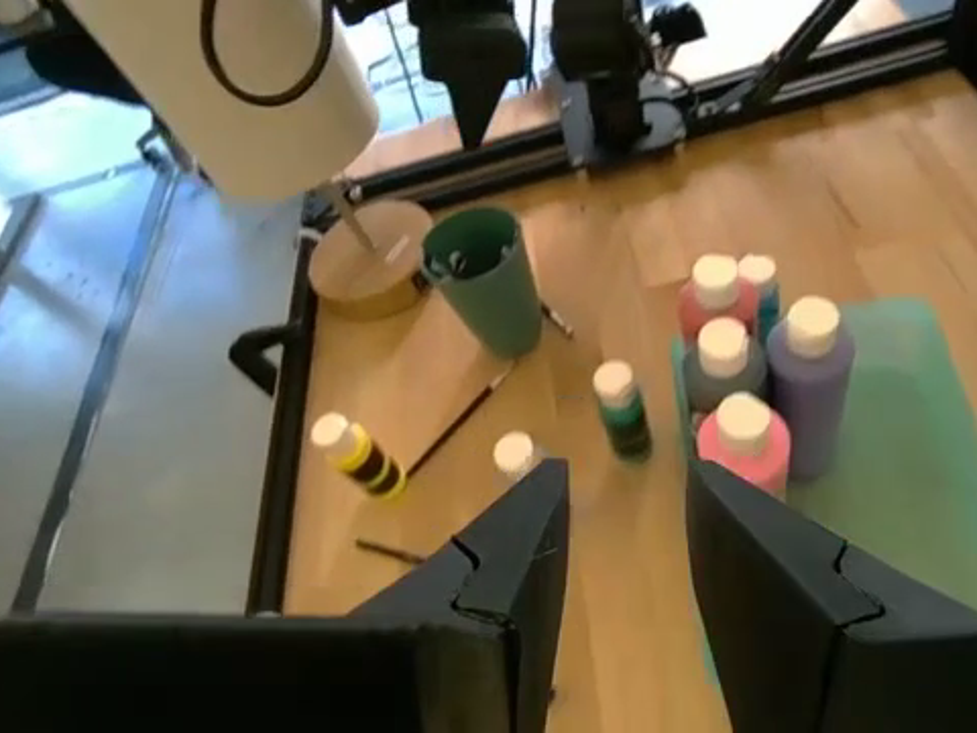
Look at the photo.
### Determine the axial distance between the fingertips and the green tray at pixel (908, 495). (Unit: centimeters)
30.3 cm.

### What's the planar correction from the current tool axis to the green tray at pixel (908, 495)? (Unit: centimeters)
Right by 22.8 cm / down by 18.0 cm.

